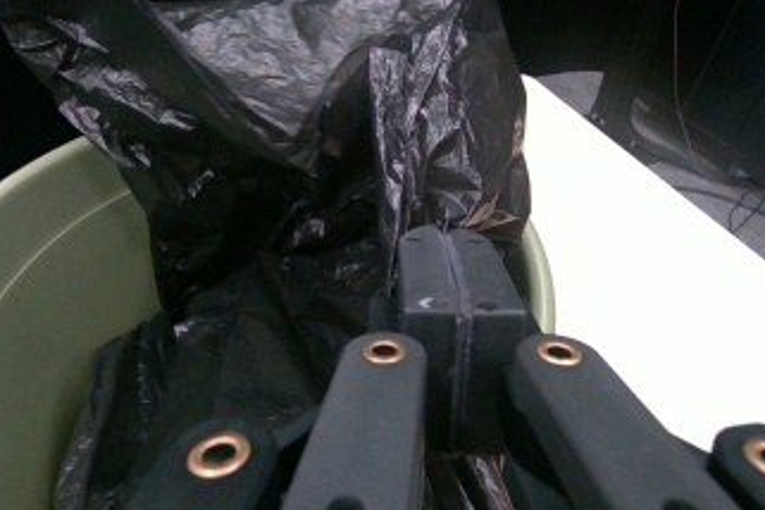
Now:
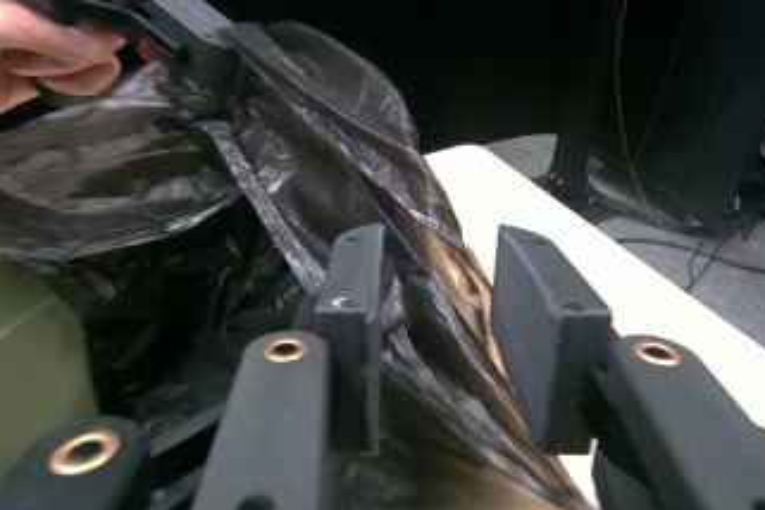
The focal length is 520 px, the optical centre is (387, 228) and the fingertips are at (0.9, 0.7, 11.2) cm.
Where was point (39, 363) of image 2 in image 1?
[105, 254]
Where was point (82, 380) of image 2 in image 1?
[146, 275]
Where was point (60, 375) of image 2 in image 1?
[125, 267]
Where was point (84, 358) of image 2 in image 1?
[148, 256]
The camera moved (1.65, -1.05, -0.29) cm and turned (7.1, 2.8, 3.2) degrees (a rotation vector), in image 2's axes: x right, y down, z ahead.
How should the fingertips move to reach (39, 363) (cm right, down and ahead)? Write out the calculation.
Same point in image 1: (105, 254)
Lens distortion: small
With the camera's turn undone = (105, 254) rotated by (-7.1, -2.8, -3.2) degrees = (70, 338)
Disparity in x = 70 - 39 = 31 px
Pixels from centre = 70 - 387 = -317 px
Depth = (focal length * move right - pixels from centre * move ahead) / disparity = (520 * 1.65 - (-317) * (-0.29)) / 31 = (858 - 91.93) / 31 = 766.07 / 31 = 24.7 cm
Right of the camera ~ -16.7 cm
Down from the camera ~ 6.5 cm
From the fingertips = (right, down, depth) - fingertips = (-16.7, 6.5, 24.7) - (0.9, 0.7, 11.2) = (-17.6, 5.8, 13.5) cm
Between the fingers? no
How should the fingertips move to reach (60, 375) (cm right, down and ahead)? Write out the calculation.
Same point in image 1: (125, 267)
Lens distortion: small
With the camera's turn undone = (125, 267) rotated by (-7.1, -2.8, -3.2) degrees = (91, 351)
Disparity in x = 91 - 60 = 31 px
Pixels from centre = 91 - 387 = -296 px
Depth = (focal length * move right - pixels from centre * move ahead) / disparity = (520 * 1.65 - (-296) * (-0.29)) / 31 = (858 - 85.84) / 31 = 772.16 / 31 = 24.9 cm
Right of the camera ~ -15.8 cm
Down from the camera ~ 7.1 cm
From the fingertips = (right, down, depth) - fingertips = (-15.8, 7.1, 24.9) - (0.9, 0.7, 11.2) = (-16.7, 6.4, 13.7) cm
Between the fingers? no
